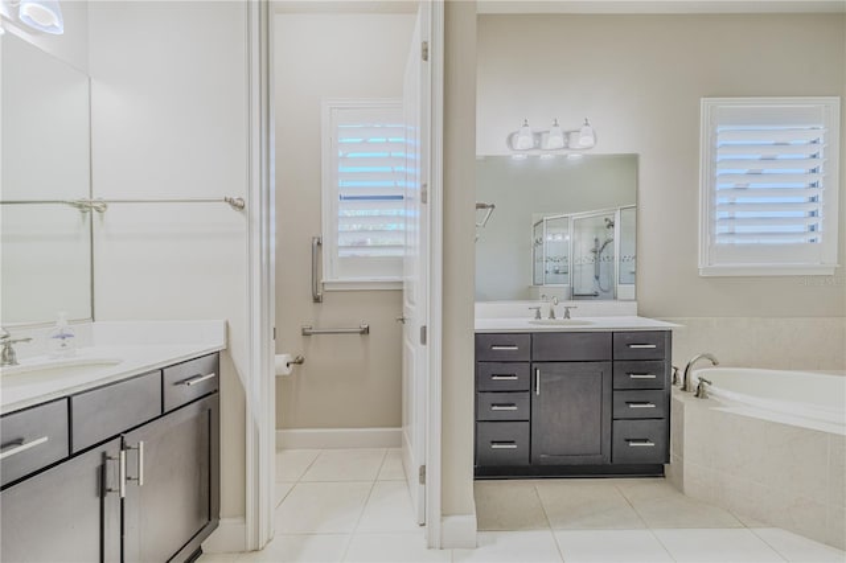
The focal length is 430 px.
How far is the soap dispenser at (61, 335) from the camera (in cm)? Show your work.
Endpoints: (63, 312), (62, 357)
Physical size ≈ 16.0 cm
Size in the image = sqrt((63 - 62)^2 + (357 - 312)^2) = 45 px
Depth = focal length * physical size / size in the image = 430 * 16.0 / 45 = 152.9 cm
